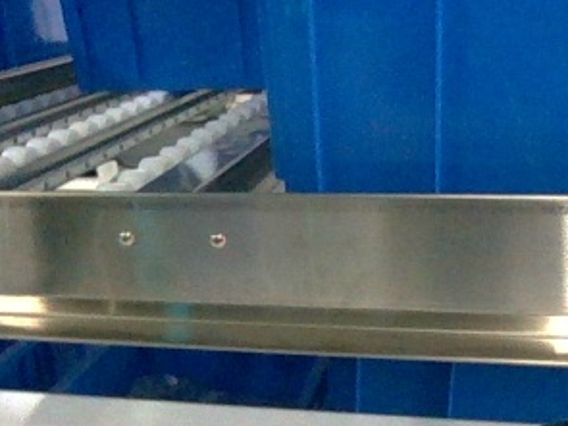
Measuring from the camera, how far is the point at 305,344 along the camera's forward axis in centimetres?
44.5

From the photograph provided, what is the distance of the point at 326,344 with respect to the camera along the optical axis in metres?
0.44

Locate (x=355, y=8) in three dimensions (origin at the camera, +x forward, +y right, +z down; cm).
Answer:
(39.5, 3.6, -10.2)

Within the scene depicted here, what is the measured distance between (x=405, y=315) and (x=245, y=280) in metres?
0.09

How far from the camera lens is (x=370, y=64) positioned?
1.325 ft

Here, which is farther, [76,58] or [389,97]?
[76,58]

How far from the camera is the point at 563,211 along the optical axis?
1.240ft

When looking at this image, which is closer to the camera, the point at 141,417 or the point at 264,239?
the point at 264,239

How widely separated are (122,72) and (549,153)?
669 mm

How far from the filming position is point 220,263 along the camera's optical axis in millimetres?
441

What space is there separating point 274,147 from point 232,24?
50.4 centimetres

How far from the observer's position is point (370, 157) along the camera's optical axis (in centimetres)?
42.2

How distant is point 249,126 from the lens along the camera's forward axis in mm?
782

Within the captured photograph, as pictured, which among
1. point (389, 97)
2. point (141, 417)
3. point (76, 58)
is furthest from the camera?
point (76, 58)

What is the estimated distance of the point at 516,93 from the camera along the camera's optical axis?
391 mm

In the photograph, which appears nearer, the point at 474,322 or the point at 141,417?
the point at 474,322

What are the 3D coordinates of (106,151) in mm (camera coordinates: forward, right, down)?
(800, -176, -60)

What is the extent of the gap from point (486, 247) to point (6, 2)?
35.01 inches

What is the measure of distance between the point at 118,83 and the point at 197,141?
0.31 meters

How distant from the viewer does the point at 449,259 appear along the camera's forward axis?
40.4 cm

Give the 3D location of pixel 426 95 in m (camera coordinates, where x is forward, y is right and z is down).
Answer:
(0.402, 0.074, -0.061)

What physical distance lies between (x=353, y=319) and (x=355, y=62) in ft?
0.46

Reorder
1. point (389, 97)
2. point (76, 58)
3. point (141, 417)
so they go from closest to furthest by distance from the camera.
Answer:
point (389, 97) → point (141, 417) → point (76, 58)
